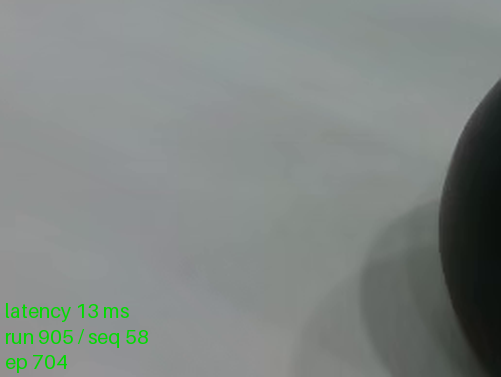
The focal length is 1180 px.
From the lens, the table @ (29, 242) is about 13 in away.
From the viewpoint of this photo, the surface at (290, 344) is 12 in away.
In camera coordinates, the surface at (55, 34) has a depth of 17 in.
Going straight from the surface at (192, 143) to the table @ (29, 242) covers 3 in.
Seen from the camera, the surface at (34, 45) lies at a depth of 16 in.
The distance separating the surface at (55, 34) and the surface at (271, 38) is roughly 3 in.
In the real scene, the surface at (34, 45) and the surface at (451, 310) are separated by 7 in, point to point.
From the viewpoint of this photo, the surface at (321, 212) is 14 in away.
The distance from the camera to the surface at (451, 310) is 13 in.
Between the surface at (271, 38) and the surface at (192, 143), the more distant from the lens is the surface at (271, 38).
